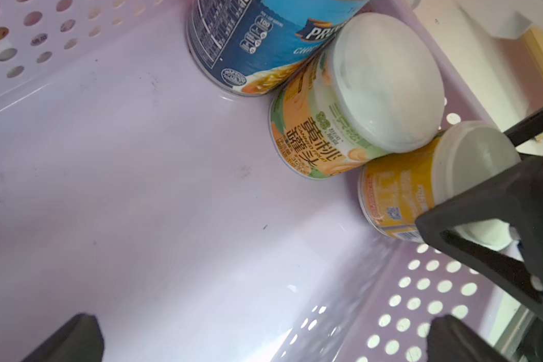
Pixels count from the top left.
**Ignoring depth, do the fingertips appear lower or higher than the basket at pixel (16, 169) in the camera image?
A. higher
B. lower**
B. lower

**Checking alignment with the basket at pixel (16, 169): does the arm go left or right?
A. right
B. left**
B. left

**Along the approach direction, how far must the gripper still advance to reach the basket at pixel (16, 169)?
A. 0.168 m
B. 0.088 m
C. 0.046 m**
B. 0.088 m

